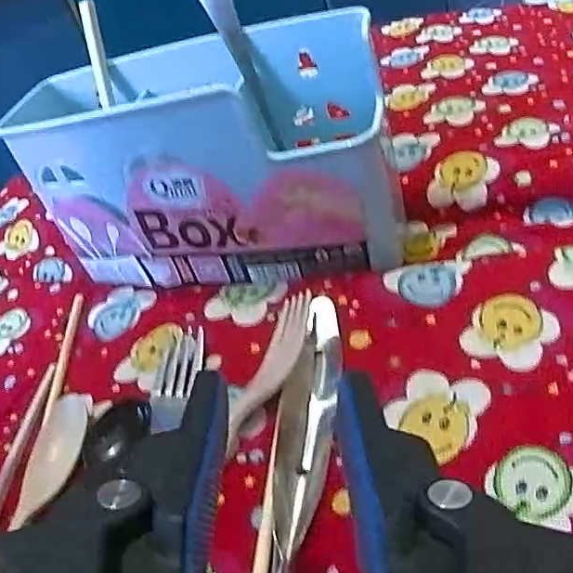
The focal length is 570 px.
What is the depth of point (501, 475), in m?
0.165
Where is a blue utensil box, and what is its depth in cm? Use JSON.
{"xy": [165, 188], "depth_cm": 25.7}
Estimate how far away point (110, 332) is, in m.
0.287
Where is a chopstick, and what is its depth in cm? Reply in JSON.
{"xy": [72, 321], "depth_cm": 30.1}
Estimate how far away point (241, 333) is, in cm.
25.9
